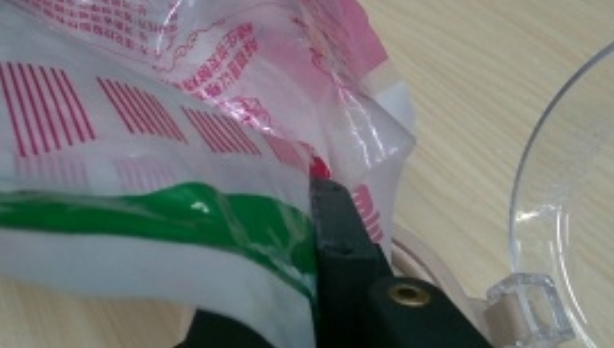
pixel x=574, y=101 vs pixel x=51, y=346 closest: pixel x=574, y=101
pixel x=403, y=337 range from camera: 6.3 centimeters
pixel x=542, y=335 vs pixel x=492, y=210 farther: pixel x=492, y=210
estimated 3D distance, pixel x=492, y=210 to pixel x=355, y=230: 20.6 centimeters
